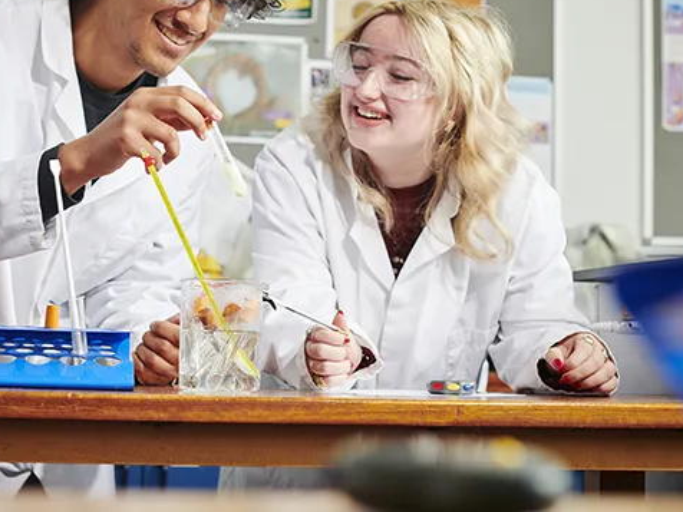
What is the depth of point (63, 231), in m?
1.555
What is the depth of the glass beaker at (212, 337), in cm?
156.8
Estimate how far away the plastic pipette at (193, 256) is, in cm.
156.2
